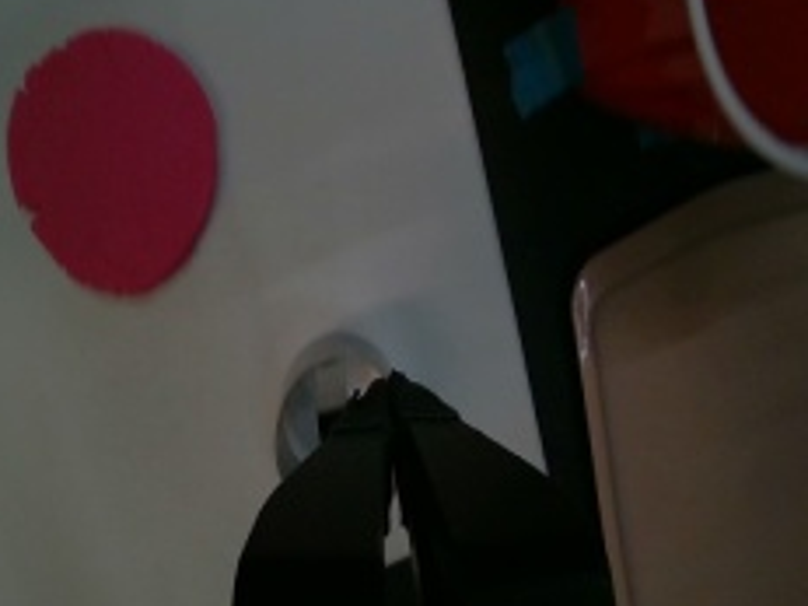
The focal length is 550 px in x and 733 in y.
The red dough disc has a width of 3.3 in.
